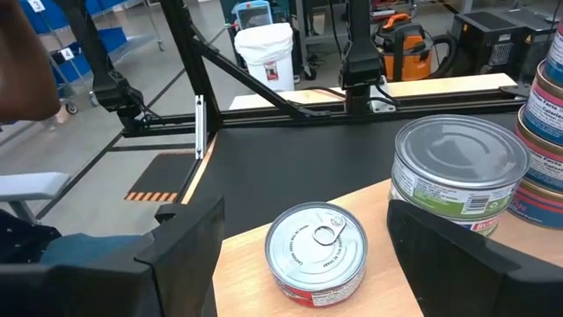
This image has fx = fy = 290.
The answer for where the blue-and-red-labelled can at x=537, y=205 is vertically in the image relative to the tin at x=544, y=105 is down.
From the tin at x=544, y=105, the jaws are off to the left as seen in the photo.
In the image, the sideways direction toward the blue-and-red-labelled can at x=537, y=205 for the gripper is right.
